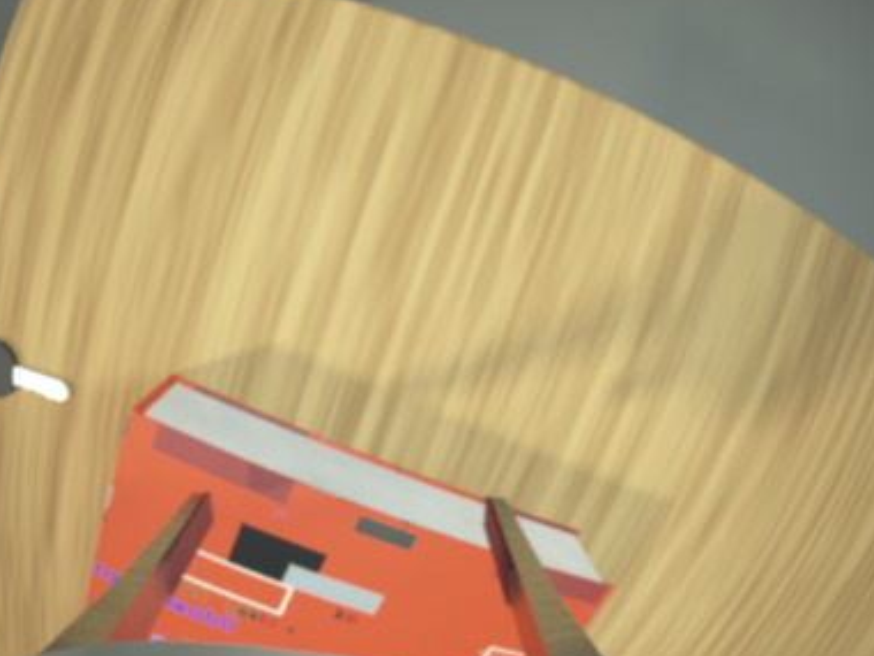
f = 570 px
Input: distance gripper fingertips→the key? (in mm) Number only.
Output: 131
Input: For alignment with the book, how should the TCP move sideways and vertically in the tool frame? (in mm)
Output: left: 8 and down: 18
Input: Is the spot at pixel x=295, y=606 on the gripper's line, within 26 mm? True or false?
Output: false
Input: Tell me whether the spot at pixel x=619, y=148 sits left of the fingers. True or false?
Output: false
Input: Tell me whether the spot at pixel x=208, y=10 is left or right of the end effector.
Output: left
